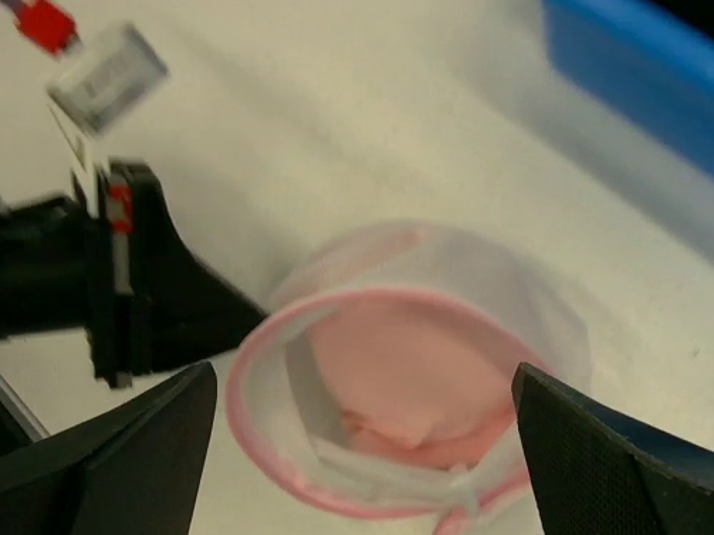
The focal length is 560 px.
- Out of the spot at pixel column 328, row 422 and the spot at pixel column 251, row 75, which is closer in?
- The spot at pixel column 328, row 422.
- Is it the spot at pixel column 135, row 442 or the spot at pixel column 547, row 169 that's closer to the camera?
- The spot at pixel column 135, row 442.
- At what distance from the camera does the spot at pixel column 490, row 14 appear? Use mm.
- About 407 millimetres.
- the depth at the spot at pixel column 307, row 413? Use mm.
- About 303 millimetres.
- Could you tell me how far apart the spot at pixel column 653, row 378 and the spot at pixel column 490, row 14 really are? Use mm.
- About 273 millimetres.
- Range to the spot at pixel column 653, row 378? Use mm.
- About 329 millimetres.
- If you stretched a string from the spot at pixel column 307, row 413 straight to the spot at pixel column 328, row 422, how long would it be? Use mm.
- About 16 millimetres.
